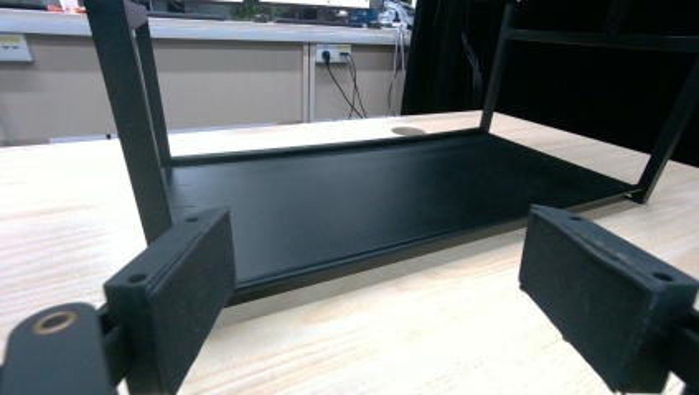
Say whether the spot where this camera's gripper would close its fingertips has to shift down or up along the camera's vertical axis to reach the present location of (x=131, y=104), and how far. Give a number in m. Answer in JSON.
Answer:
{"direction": "up", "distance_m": 0.052}

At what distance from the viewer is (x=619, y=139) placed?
3.368 feet

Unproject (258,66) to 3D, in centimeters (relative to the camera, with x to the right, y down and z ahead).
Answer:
(-37.0, -53.3, 144.1)

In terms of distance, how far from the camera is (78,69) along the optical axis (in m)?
1.196

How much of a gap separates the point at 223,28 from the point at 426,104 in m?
0.852

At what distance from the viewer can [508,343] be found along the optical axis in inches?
9.39

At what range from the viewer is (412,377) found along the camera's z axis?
211 mm

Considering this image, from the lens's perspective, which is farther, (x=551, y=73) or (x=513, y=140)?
(x=551, y=73)

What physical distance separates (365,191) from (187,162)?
209 mm

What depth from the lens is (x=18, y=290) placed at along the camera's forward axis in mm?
247

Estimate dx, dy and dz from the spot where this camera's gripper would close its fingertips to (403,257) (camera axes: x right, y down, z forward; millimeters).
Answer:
(36, 43, 190)

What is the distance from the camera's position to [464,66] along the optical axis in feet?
4.689

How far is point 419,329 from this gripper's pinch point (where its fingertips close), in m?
0.158

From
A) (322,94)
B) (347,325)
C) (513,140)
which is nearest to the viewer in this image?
(347,325)

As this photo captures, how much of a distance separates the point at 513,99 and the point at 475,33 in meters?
0.284

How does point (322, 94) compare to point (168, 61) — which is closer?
point (168, 61)

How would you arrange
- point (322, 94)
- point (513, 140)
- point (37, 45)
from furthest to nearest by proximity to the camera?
point (322, 94) > point (37, 45) > point (513, 140)

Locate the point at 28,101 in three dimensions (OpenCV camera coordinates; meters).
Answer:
(-1.066, -0.325, 1.183)

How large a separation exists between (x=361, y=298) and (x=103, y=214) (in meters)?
0.255

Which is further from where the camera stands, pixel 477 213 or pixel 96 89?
pixel 96 89

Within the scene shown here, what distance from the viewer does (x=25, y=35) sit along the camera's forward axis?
1098 mm

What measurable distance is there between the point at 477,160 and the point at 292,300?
344mm

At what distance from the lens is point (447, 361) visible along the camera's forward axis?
223mm

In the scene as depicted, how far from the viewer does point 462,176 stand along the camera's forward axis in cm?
44.6

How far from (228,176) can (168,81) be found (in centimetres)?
115.6

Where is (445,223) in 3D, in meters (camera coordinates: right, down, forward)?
(0.094, 0.024, 0.352)

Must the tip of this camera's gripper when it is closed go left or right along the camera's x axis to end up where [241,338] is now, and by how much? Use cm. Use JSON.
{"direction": "left", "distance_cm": 7.8}
